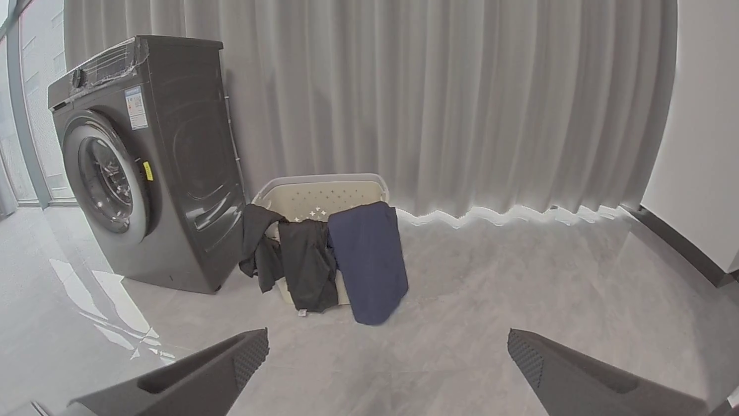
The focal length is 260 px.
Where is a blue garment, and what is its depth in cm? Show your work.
Location: (366, 238)
Opposite edges: (339, 269), (403, 258)
Apparent span = √((403 - 339)² + (269 - 258)²) = 65 px
Physical span ≈ 16.5 cm
Distance from the camera = focal length × physical span / apparent span = 260 × 16.5 / 65 = 66.0 cm
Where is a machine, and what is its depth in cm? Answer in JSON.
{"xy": [180, 145], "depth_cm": 63.6}
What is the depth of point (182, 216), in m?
0.66
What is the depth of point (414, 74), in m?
0.99
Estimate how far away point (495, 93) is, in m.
1.00
